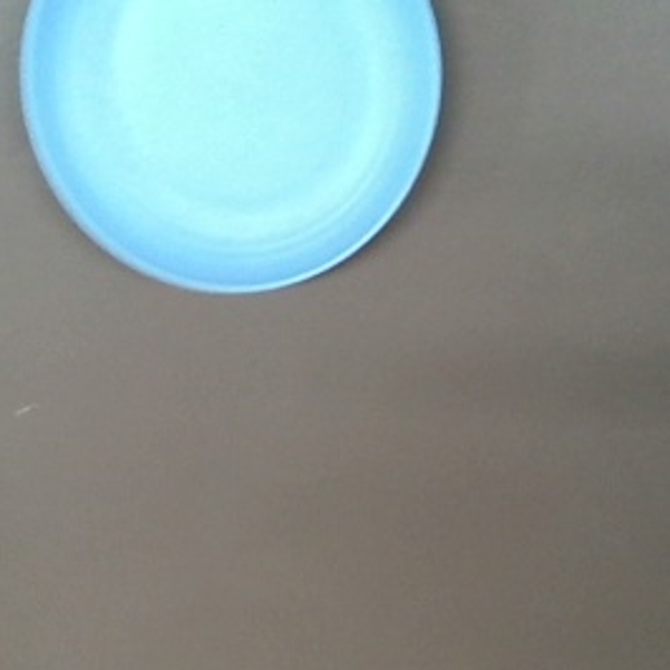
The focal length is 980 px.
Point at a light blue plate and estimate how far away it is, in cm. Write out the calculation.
Location: (232, 51)
Edge pixels: (21, 73), (439, 73)
Size in the image = 439 - 21 = 418 px
True size: about 19.9 cm
Distance = focal length * true size / size in the image = 980 * 19.9 / 418 = 46.7 cm
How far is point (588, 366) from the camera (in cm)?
52.5
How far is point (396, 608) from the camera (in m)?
0.582
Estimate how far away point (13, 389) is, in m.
0.547
